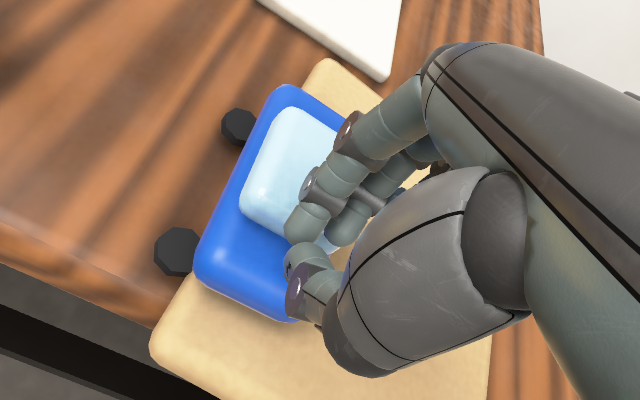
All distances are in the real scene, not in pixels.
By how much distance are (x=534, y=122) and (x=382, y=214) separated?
35mm

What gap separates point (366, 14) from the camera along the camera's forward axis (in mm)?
478

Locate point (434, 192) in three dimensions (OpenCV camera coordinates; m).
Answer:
(0.022, -0.001, 0.094)

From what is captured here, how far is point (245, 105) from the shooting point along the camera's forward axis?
361 millimetres

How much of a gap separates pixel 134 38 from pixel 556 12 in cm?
114.9

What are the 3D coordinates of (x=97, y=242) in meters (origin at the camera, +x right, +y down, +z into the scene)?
(-0.120, 0.023, 0.260)

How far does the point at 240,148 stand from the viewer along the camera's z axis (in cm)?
34.1

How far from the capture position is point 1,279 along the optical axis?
2.940 ft

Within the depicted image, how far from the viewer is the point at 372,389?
0.913 feet

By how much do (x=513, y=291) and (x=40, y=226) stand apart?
242 mm

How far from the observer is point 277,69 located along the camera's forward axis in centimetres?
39.8

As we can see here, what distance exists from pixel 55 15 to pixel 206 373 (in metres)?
0.244

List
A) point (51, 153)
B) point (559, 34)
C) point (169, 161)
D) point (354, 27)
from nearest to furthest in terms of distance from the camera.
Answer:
point (51, 153)
point (169, 161)
point (354, 27)
point (559, 34)

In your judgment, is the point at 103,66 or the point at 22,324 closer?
the point at 103,66

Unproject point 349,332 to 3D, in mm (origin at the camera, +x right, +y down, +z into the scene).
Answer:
(7, 33, 119)

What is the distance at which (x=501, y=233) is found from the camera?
8.3 cm

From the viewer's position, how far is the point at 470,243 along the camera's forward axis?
0.087 m

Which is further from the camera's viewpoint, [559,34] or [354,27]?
[559,34]

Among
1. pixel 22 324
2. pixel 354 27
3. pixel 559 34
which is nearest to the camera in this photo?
pixel 354 27

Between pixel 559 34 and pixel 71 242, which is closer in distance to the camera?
pixel 71 242

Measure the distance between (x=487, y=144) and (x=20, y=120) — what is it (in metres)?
0.264

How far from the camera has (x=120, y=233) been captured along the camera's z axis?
0.268 m

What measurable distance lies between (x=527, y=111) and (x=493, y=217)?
0.075 ft
